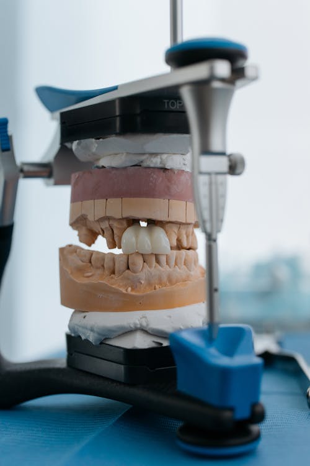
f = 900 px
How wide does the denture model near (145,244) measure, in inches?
approx. 2.7 inches

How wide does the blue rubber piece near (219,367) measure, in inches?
approx. 1.5 inches

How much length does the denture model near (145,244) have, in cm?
approx. 9.8 centimeters

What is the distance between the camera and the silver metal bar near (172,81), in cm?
approx. 39.7 centimeters

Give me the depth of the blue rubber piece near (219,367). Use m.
approx. 0.380 meters

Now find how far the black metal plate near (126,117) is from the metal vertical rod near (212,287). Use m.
approx. 0.099 meters

